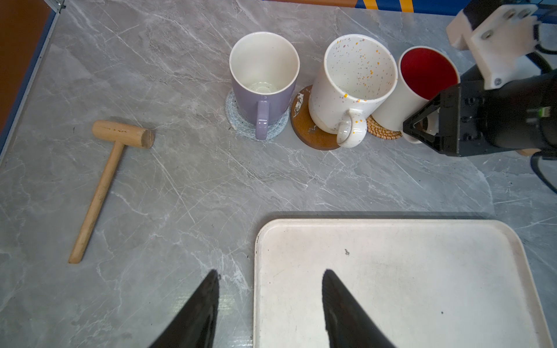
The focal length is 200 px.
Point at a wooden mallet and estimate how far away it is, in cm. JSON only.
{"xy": [126, 134], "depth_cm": 27.1}
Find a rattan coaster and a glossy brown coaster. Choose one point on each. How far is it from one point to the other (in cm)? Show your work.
Rattan coaster: pixel (387, 134), depth ≈ 32.3 cm
Glossy brown coaster: pixel (318, 139), depth ≈ 30.6 cm
Gap across the image ≈ 12.0 cm
Depth gap = 32.3 - 30.6 = 1.7 cm
Straight-line distance = √(gap across the image² + depth gap²) = √(12.0² + 1.7²) = 12.1 cm
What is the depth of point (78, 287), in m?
0.242
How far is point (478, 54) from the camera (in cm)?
18.5
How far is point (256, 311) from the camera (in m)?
0.243
